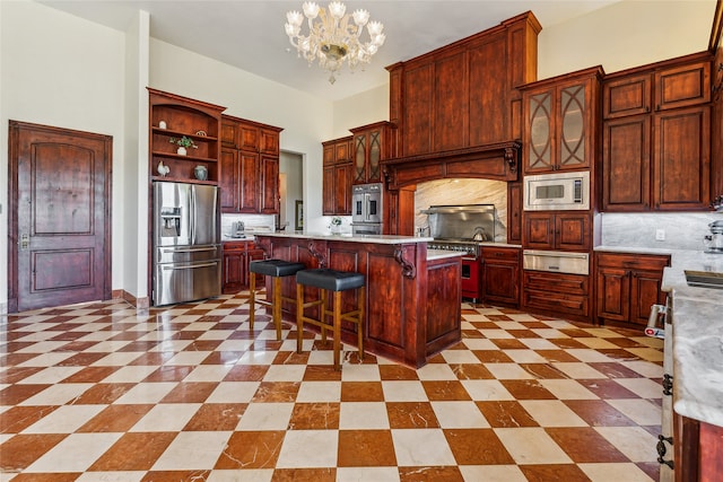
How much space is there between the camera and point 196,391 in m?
2.37

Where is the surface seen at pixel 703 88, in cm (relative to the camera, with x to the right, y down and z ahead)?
(347, -155, 352)

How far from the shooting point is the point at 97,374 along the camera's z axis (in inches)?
103

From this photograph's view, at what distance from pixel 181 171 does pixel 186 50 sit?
202cm

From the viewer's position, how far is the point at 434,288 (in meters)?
2.99

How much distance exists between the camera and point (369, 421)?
2018mm

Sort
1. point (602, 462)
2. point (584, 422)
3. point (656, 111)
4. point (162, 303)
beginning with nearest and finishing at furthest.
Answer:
1. point (602, 462)
2. point (584, 422)
3. point (656, 111)
4. point (162, 303)

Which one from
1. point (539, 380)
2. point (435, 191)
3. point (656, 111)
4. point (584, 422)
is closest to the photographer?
point (584, 422)

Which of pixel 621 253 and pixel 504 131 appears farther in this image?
pixel 504 131

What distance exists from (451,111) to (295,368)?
4389 mm

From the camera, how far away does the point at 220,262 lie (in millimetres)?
5297

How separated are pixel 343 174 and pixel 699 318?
21.7 feet

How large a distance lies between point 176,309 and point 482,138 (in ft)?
15.9

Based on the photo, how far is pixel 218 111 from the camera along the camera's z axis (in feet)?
17.5

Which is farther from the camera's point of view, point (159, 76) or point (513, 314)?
point (159, 76)

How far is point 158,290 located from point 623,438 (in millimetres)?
4977

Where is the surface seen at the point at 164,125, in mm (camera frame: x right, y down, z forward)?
(-2757, -1611, 4848)

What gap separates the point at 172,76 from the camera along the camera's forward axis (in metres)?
5.50

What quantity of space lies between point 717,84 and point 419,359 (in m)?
3.56

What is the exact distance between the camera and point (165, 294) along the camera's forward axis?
469cm

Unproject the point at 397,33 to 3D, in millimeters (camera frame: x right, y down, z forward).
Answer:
(516, -3015, 5027)

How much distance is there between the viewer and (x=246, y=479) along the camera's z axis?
1558 mm

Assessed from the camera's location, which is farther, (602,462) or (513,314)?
(513,314)
